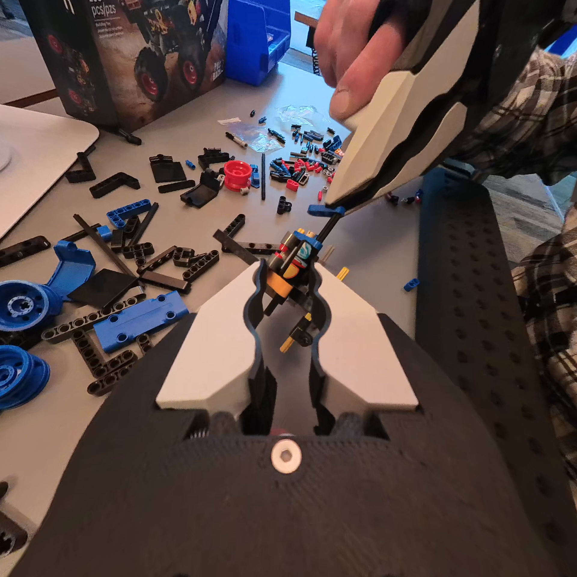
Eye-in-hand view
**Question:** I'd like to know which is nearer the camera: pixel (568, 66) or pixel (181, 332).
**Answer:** Pixel (181, 332).

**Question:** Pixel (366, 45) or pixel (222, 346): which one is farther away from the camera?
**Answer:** Pixel (366, 45).

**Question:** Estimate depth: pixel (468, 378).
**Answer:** About 179 mm.

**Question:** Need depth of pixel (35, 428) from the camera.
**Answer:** About 134 mm.

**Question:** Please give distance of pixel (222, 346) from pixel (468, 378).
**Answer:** About 191 mm.

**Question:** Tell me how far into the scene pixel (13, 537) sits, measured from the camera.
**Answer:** About 107 mm.

